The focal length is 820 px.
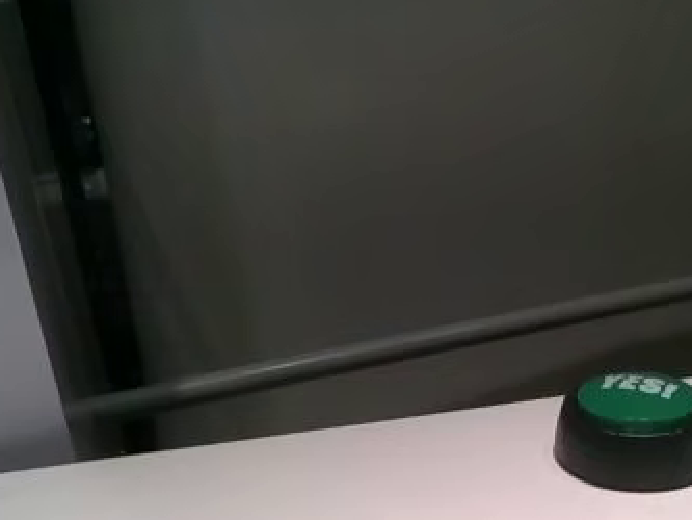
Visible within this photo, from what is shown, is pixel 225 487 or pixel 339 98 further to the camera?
pixel 339 98

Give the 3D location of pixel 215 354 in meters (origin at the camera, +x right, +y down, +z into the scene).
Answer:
(-0.137, 0.102, 0.886)

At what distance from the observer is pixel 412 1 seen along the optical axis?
84.7 centimetres

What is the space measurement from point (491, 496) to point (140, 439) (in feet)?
1.934

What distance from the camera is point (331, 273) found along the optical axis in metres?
0.891

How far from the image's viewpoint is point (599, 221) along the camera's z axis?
948mm

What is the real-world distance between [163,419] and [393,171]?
0.360m

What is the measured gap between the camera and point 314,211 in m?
0.871

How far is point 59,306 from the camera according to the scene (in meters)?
0.600

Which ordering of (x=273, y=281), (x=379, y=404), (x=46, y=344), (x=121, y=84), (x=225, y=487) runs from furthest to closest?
(x=379, y=404) → (x=273, y=281) → (x=121, y=84) → (x=46, y=344) → (x=225, y=487)

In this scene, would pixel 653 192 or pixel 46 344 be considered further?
pixel 653 192

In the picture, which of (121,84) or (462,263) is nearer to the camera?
(121,84)

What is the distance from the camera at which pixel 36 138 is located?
704 mm

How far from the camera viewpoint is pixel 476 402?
97.8 cm

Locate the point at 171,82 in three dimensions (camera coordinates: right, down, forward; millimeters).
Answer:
(-160, -164, 817)

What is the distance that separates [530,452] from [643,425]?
7.3cm

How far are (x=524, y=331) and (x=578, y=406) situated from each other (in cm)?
37.0

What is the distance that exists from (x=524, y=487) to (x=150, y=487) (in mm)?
197

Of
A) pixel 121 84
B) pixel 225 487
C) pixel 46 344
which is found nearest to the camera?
pixel 225 487

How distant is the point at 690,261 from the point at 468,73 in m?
0.380

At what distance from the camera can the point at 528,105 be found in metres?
0.897

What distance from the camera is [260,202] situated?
0.858 m

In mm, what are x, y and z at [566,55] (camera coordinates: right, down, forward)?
(241, -224, 893)
